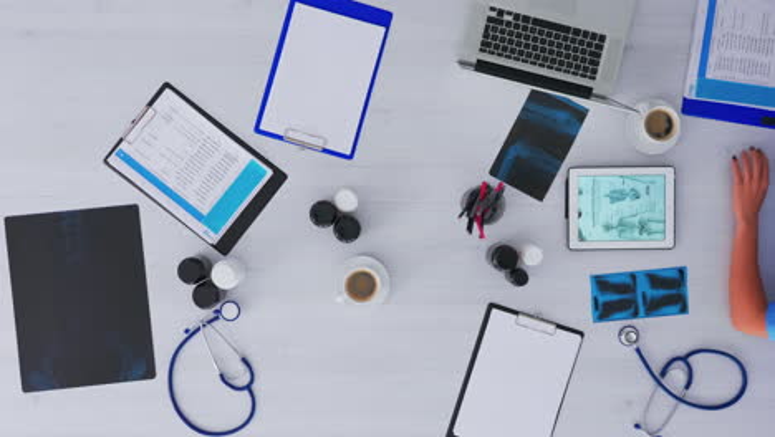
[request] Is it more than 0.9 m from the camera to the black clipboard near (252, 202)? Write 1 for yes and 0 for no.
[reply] 1
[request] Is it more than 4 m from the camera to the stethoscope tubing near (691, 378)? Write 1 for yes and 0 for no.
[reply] 0
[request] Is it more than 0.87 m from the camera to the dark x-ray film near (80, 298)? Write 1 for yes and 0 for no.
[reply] 1
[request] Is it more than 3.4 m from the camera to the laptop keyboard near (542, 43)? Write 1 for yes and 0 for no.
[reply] 0
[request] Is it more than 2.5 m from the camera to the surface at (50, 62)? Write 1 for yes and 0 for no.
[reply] 0
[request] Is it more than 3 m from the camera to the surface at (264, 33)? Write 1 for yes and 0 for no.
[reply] 0
